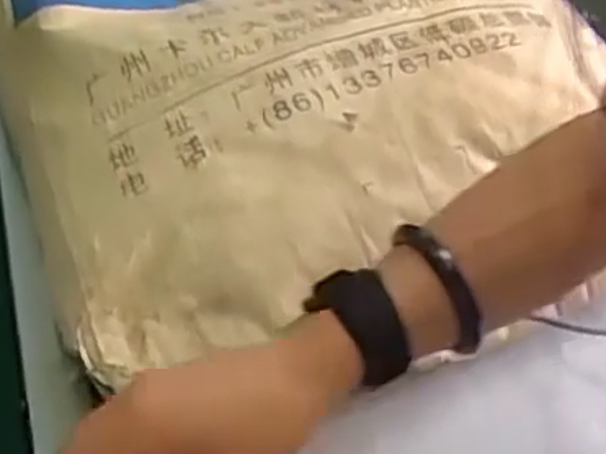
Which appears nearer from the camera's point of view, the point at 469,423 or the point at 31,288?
the point at 469,423

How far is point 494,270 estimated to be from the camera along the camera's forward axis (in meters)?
0.446

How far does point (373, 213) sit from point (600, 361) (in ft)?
0.587

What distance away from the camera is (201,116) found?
616 mm

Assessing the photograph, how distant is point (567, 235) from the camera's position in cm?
44.9

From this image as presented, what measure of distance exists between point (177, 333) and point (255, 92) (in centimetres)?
17.2

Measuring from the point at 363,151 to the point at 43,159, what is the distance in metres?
0.239

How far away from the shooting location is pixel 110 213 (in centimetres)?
60.8

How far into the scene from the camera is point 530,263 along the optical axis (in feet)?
1.478

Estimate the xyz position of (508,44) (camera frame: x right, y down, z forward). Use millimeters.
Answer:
(148, -131, 648)

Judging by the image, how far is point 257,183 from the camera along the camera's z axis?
1.888 feet

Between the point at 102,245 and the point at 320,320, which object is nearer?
the point at 320,320

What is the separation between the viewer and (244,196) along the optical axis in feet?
1.884

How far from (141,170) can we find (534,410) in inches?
11.68

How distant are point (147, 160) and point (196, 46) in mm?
98

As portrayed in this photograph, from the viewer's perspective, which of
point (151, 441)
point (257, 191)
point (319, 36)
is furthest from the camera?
point (319, 36)

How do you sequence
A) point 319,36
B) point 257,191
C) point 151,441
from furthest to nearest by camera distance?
point 319,36 > point 257,191 > point 151,441

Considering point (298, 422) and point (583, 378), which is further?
point (583, 378)

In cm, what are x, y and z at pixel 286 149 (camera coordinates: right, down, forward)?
(-1.0, -5.0, 58.8)

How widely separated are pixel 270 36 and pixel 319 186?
0.460 feet

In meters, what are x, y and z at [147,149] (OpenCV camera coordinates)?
(-0.103, -0.053, 0.621)

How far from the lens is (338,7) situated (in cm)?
67.6

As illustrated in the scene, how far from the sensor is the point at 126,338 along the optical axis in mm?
560
